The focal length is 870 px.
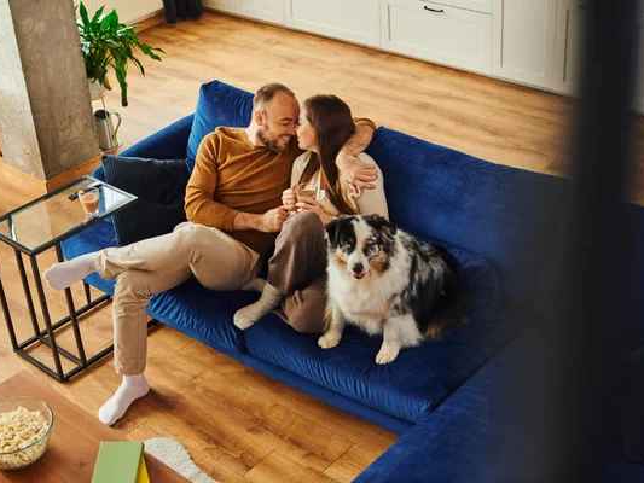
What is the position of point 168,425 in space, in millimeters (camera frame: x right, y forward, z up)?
(-507, 2872, -609)

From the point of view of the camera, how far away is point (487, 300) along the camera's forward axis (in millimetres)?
2701

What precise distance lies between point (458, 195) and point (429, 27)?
2.82m

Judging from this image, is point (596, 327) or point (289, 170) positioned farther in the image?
point (289, 170)

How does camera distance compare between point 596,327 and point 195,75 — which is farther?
point 195,75

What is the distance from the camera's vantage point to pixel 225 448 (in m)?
2.77

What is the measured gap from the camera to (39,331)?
3246 mm

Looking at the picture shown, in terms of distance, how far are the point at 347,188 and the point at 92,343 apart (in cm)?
119

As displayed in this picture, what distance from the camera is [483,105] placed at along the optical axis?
4962 millimetres

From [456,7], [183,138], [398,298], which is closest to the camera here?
[398,298]

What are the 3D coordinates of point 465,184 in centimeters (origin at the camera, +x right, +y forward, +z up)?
(46, 281, 18)

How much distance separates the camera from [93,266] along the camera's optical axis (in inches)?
110

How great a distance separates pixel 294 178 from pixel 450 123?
2.08 metres

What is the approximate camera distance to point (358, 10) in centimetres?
569

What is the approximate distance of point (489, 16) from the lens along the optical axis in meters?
5.03

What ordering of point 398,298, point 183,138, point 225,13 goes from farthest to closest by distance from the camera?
point 225,13, point 183,138, point 398,298

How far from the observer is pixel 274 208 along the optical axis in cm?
298

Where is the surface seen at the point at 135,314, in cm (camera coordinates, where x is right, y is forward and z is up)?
(-60, 279, -23)

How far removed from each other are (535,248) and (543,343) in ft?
0.35

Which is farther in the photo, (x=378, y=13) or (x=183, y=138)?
(x=378, y=13)

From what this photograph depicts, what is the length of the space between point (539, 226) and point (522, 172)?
2322 mm

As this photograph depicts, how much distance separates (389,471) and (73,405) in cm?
96

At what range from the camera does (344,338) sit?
8.74 ft
